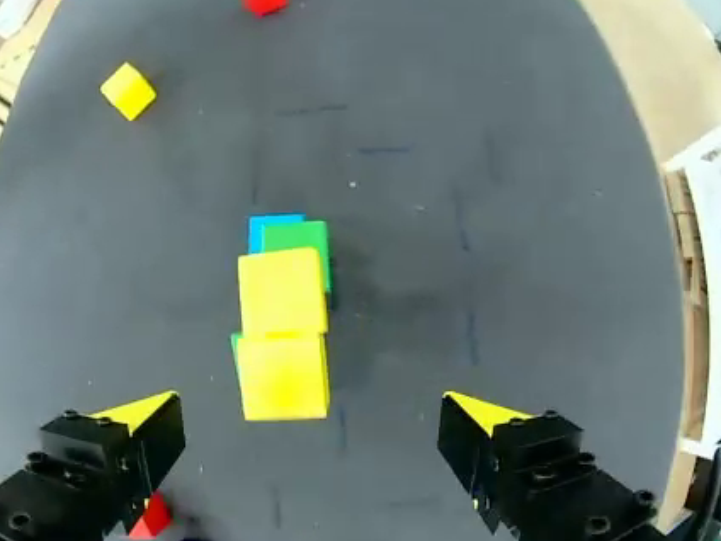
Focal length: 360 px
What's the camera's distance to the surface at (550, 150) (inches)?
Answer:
9.1 inches, roughly.
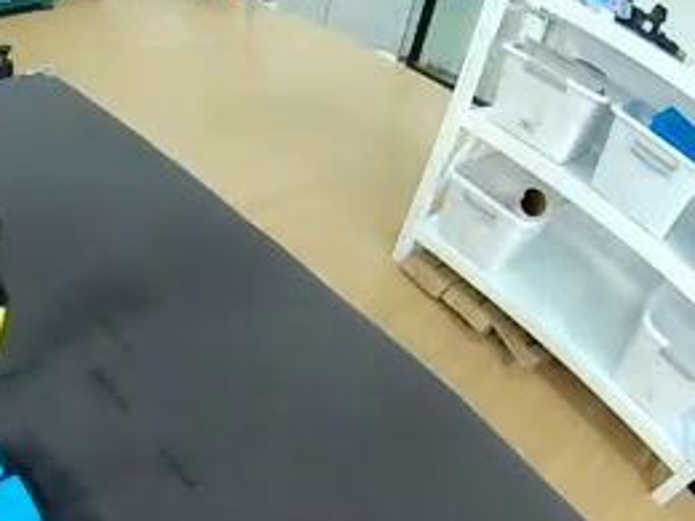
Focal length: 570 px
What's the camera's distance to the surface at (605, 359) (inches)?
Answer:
57.5 inches, roughly.
